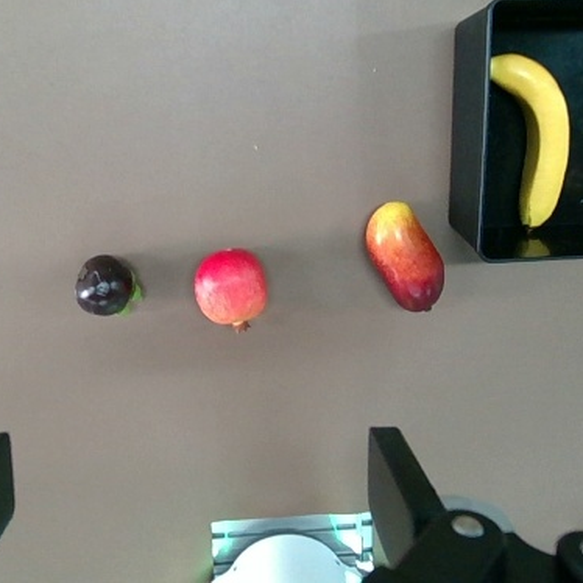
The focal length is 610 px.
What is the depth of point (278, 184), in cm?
64.4
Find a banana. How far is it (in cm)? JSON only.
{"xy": [524, 77], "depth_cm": 59.6}
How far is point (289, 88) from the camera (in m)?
0.62
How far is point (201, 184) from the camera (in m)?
0.64
